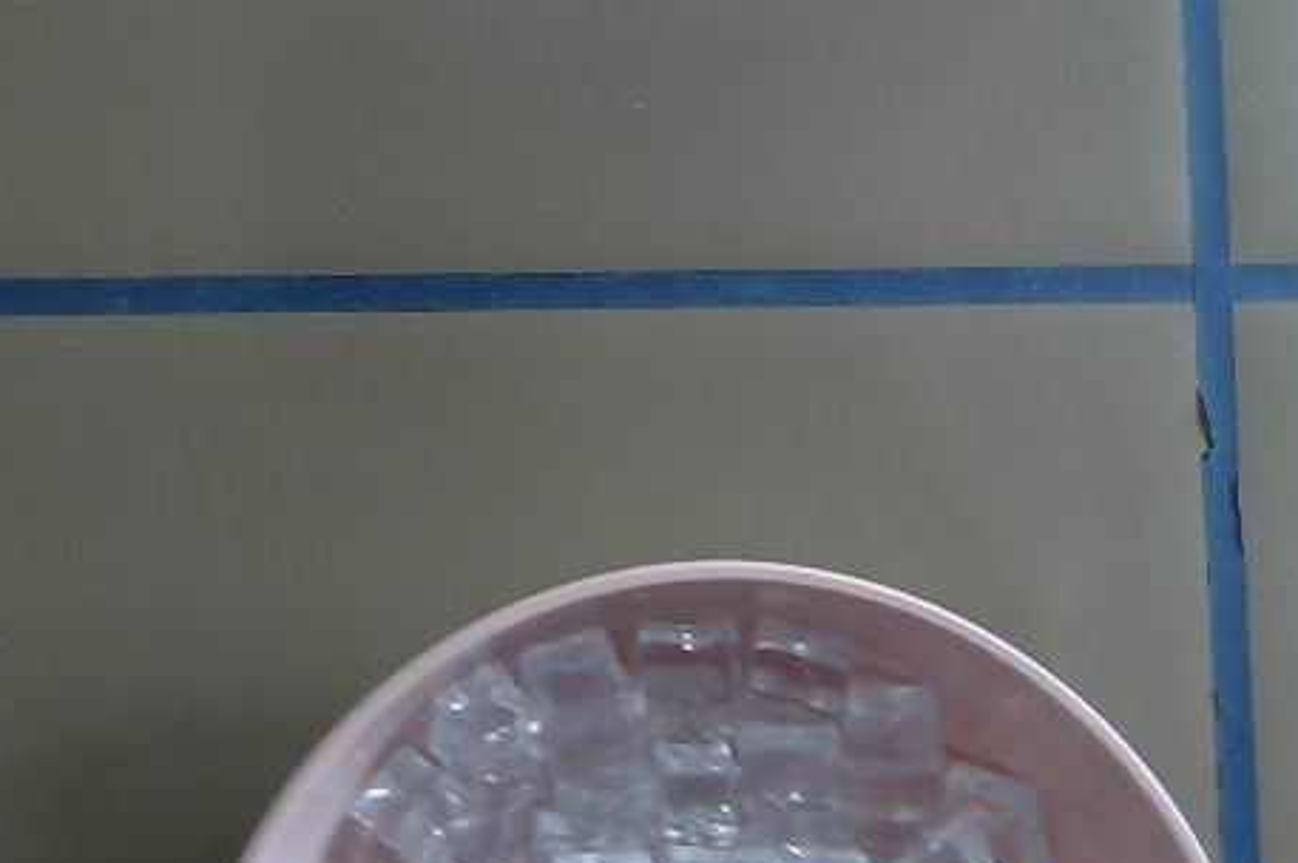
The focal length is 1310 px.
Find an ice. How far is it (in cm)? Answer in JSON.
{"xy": [796, 662], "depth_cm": 29.5}
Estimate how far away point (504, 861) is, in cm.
29.1
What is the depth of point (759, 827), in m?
0.289
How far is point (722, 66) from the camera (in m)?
0.355
